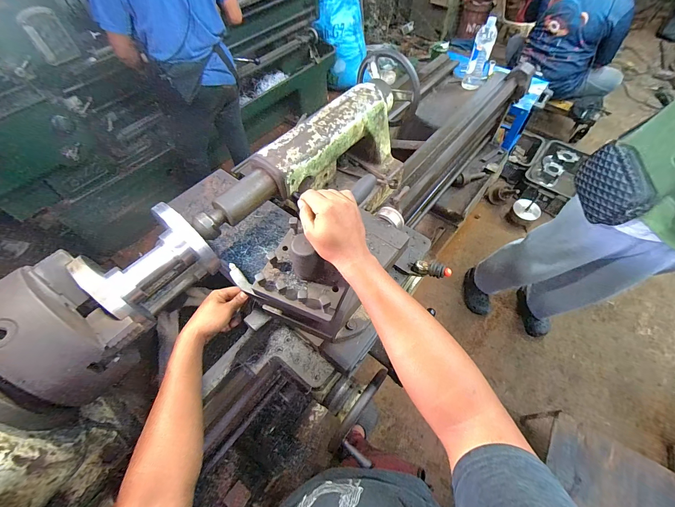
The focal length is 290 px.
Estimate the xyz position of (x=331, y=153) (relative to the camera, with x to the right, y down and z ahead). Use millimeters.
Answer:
(-15, -249, 729)

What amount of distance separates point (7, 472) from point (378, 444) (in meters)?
1.286

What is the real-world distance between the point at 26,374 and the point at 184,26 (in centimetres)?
124.6

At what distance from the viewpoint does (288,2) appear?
6.581ft

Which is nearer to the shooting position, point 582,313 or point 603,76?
point 582,313

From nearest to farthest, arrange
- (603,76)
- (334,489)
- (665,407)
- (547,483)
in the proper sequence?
(547,483), (334,489), (665,407), (603,76)

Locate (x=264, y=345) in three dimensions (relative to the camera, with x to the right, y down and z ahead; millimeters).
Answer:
(-164, 207, 660)

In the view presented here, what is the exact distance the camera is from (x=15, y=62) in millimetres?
1098

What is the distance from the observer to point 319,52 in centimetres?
234.3

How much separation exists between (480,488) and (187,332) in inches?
18.42

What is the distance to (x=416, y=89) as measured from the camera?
2.667 feet

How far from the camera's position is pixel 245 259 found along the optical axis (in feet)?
2.264

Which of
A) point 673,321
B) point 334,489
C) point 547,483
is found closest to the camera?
point 547,483

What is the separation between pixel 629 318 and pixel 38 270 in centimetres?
238.1

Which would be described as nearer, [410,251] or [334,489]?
[334,489]

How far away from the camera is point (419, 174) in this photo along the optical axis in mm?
1020

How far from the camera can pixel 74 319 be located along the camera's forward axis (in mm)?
438

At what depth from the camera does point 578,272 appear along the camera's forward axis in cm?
124.8

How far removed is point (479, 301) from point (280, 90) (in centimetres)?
195.0

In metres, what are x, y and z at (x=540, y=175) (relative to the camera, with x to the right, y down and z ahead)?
(1.374, -0.528, 1.972)

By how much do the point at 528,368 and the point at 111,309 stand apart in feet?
5.679

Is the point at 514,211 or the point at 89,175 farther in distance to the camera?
the point at 514,211

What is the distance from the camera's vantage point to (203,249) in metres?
0.541
